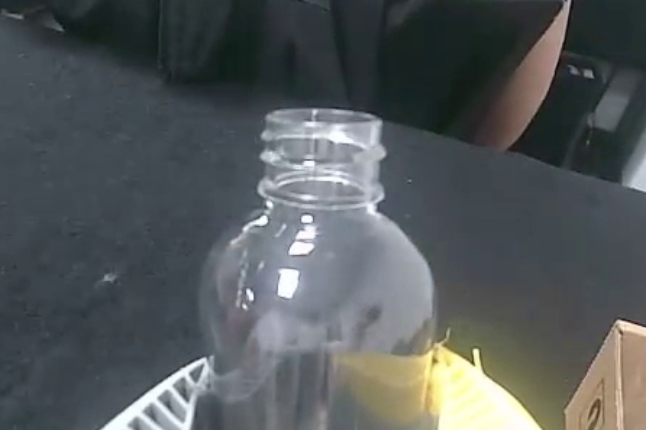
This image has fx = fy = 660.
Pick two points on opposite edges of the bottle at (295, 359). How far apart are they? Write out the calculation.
Actual span ≈ 3.6 cm
Edge pixels: (210, 359), (430, 359)
Apparent span = 430 − 210 = 220 px
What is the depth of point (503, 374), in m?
0.28
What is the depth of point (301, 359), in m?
0.10
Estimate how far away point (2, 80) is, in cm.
41.0
